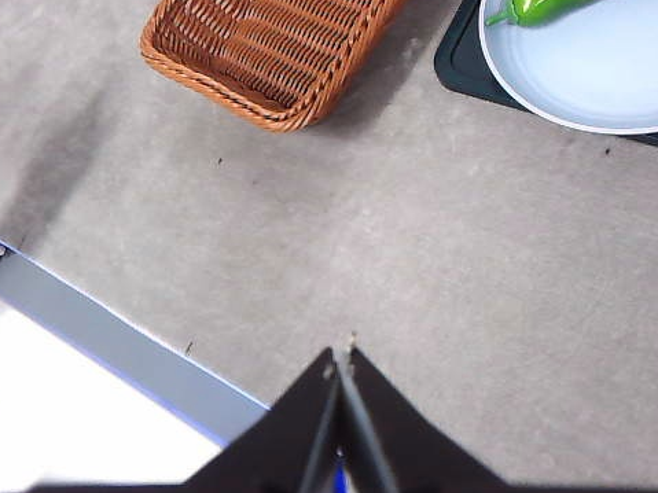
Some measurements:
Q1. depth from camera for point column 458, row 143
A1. 44.4 cm

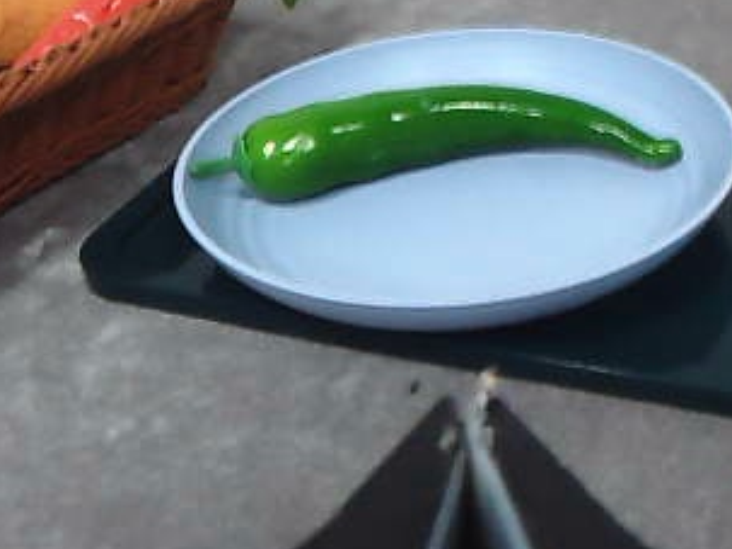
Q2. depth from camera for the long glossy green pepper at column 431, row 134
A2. 40.4 cm

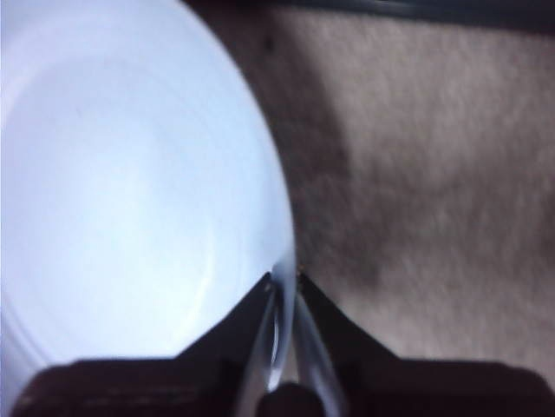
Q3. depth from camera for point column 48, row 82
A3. 16.5 cm

